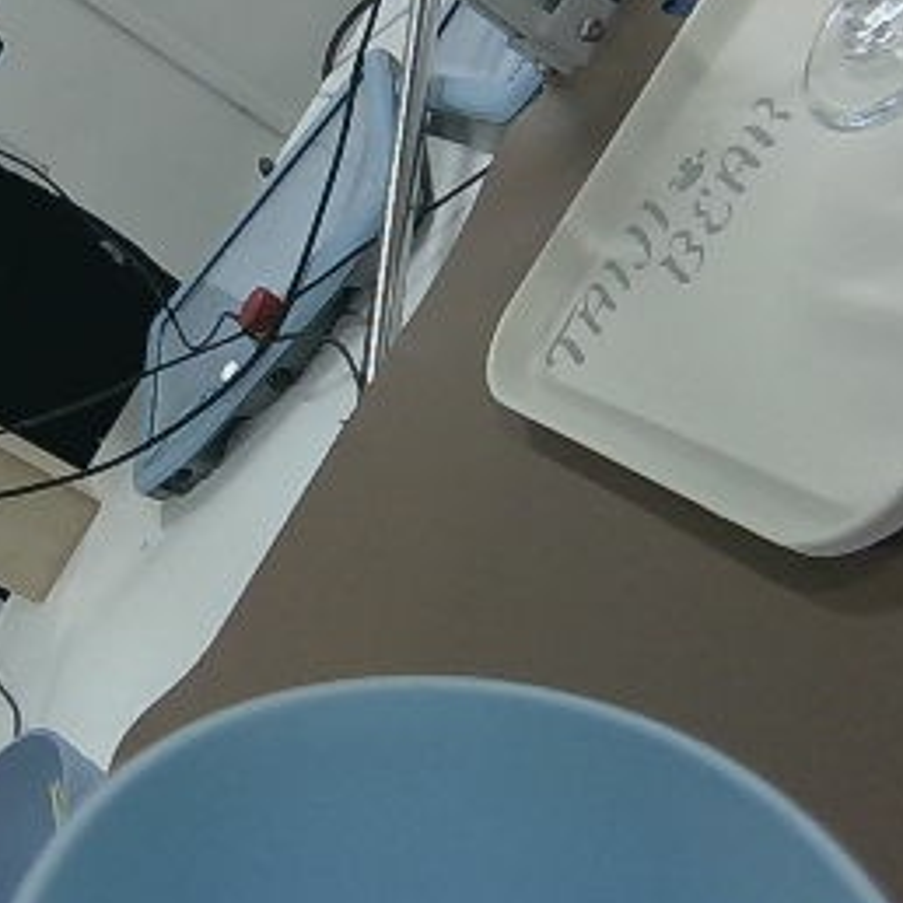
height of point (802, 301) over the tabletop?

approx. 0 mm

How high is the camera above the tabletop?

approx. 248 mm

